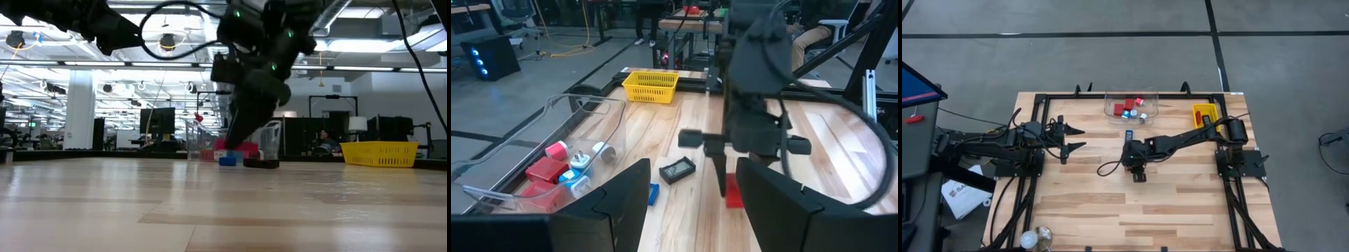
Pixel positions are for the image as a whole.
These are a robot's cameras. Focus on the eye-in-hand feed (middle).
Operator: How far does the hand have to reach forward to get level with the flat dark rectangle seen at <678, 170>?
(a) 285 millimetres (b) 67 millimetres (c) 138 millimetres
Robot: a
